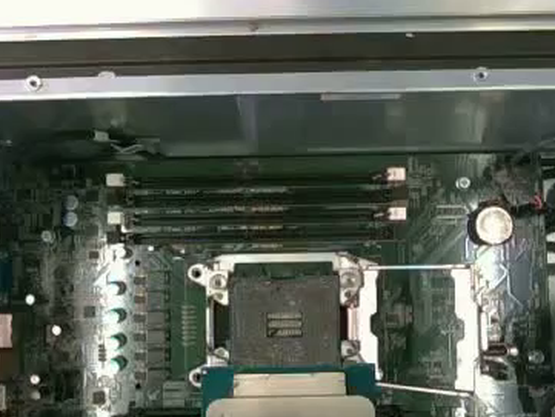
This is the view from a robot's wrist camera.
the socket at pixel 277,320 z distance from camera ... 32.3cm
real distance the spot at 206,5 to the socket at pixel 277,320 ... 18.2cm
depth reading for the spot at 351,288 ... 32.6cm
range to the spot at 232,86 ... 18.8cm
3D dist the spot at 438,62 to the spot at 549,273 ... 20.6cm
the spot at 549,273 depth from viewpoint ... 34.8cm
